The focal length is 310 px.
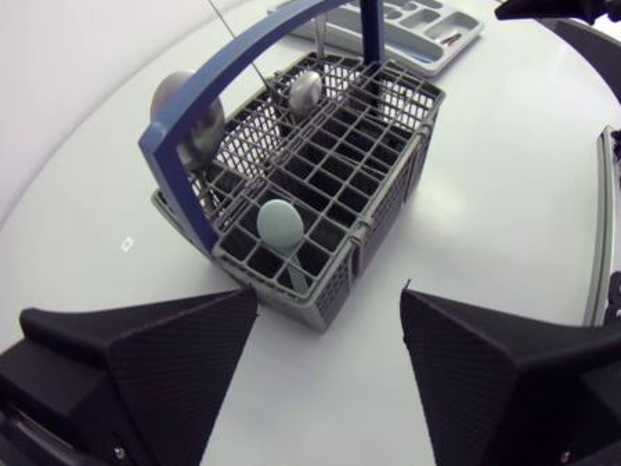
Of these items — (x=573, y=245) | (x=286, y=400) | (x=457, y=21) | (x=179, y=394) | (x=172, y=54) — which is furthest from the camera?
(x=172, y=54)

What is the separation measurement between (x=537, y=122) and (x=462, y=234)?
258 millimetres

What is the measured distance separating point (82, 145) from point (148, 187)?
249 mm

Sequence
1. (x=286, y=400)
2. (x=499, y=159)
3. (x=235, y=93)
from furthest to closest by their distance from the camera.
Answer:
(x=235, y=93), (x=499, y=159), (x=286, y=400)

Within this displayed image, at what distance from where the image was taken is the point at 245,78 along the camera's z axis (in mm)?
473

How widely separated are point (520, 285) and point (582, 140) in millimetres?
302

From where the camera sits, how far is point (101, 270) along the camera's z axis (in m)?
0.333

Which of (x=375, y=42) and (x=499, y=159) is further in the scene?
(x=499, y=159)

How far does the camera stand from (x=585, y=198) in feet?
0.971

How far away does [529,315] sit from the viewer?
250 mm

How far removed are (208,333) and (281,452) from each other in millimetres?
224

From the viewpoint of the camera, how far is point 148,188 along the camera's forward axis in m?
0.383

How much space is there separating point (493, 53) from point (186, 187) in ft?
1.999

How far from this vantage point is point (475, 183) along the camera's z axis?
0.328 meters

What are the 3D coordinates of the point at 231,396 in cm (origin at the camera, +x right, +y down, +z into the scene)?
(-7.5, 15.0, 25.6)

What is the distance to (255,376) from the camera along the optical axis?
0.263 m

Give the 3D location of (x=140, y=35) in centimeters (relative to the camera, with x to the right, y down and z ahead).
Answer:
(-39.5, -42.7, 52.2)

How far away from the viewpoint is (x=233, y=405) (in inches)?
9.90

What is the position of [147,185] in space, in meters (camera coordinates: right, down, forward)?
(-0.225, -0.061, 0.386)

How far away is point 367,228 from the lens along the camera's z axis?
0.185 meters

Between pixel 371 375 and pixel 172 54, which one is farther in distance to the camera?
pixel 172 54

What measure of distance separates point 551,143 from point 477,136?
0.126m
